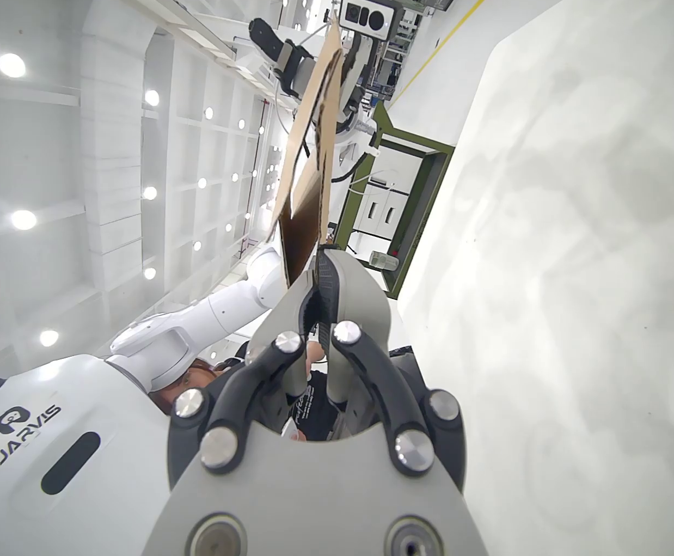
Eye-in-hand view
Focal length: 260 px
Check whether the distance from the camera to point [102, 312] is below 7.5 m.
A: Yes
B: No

A

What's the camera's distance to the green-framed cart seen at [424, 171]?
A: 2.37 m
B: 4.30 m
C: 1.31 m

C

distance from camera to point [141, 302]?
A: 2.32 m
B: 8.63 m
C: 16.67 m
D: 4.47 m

D

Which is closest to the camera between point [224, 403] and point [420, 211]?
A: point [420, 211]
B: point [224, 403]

B

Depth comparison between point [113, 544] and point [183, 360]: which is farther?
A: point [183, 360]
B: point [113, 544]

A

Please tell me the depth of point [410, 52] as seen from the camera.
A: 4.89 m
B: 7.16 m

A

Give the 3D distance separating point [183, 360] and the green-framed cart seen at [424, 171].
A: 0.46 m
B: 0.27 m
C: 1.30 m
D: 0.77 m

C

